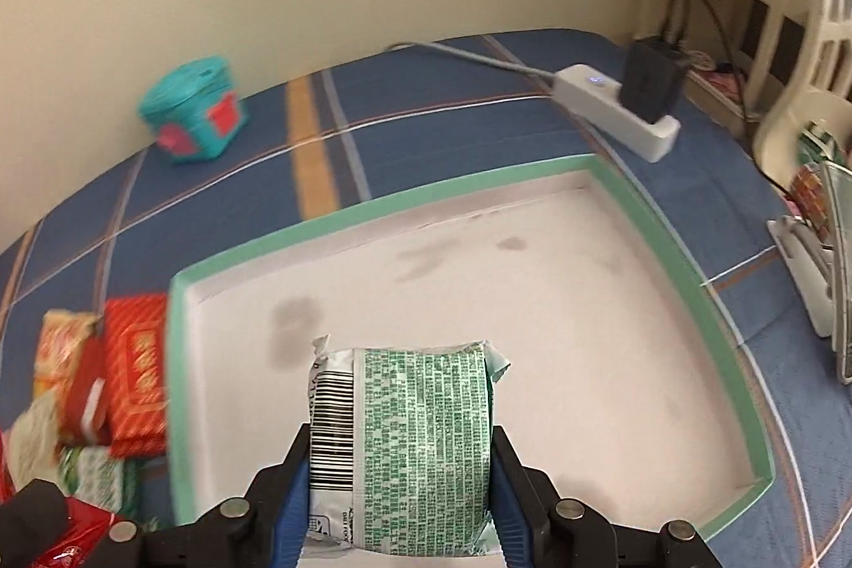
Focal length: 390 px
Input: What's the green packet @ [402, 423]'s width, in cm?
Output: 4.9 centimetres
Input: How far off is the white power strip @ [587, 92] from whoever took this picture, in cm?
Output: 26.4 centimetres
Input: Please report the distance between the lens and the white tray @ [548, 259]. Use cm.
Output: 22.4 centimetres
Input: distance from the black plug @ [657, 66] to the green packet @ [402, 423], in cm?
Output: 30.6 centimetres
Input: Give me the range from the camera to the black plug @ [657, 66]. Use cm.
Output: 19.3 centimetres
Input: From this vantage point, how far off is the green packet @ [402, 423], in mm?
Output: 105 millimetres
